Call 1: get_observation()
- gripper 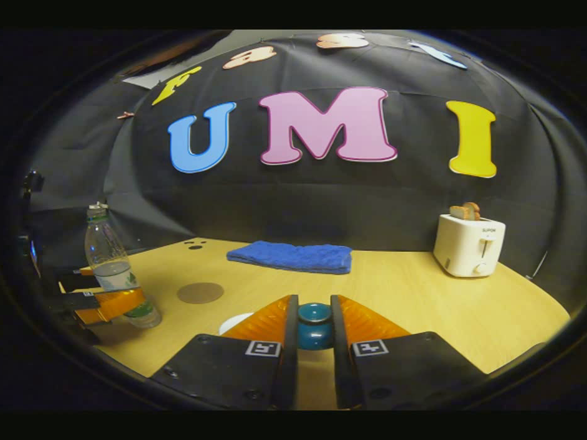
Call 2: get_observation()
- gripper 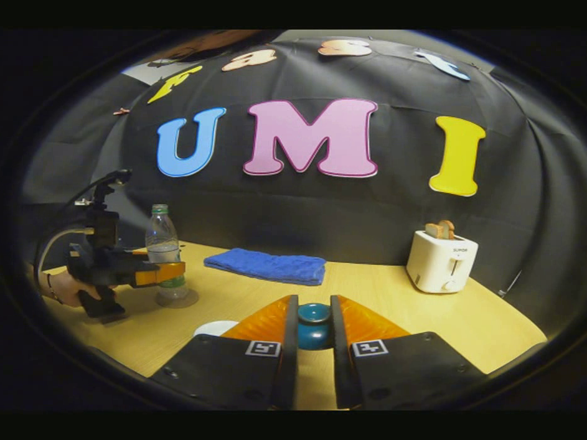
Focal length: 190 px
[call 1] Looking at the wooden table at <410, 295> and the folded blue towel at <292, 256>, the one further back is the folded blue towel.
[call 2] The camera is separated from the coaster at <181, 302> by 29.4 centimetres.
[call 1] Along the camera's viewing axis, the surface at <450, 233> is 31.8 centimetres out.
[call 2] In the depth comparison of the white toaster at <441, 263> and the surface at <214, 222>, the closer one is the white toaster at <441, 263>.
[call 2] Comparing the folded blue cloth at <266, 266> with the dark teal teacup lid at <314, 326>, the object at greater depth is the folded blue cloth.
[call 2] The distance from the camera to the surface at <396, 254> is 51.7 centimetres.
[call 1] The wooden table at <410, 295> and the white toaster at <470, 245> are 18.9 centimetres apart.
